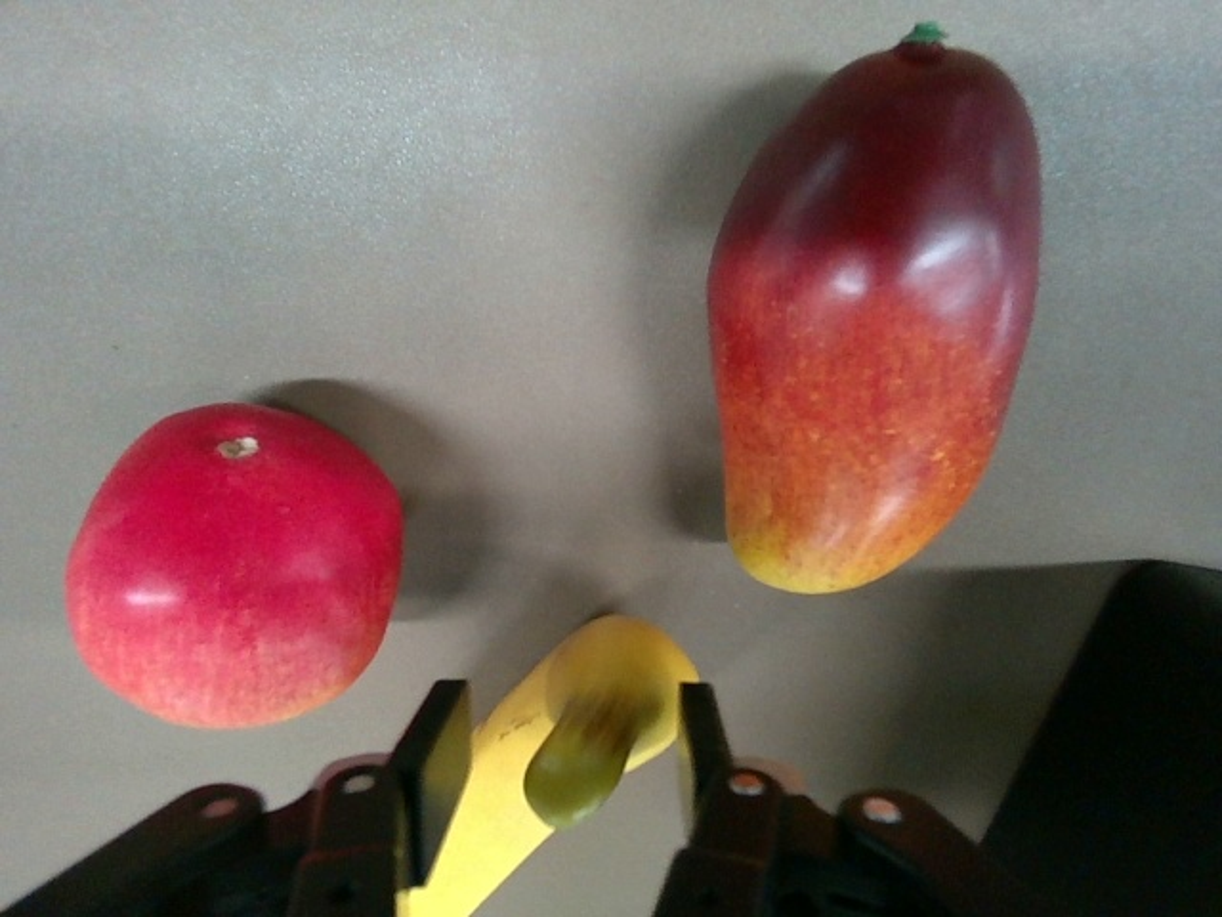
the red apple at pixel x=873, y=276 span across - 6 cm.
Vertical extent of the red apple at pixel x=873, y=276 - 6 cm.
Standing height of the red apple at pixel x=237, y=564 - 7 cm.
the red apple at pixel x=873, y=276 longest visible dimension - 11 cm.
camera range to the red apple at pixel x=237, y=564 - 16 cm.
